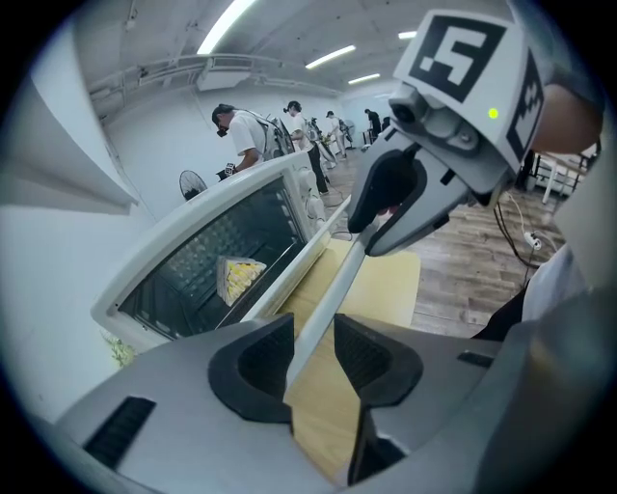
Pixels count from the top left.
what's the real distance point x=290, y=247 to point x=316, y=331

248 millimeters

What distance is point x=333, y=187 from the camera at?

2928 millimeters

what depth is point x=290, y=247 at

333 millimeters

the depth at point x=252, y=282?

265 millimeters

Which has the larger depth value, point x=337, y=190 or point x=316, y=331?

point x=337, y=190

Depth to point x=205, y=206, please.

149 millimeters

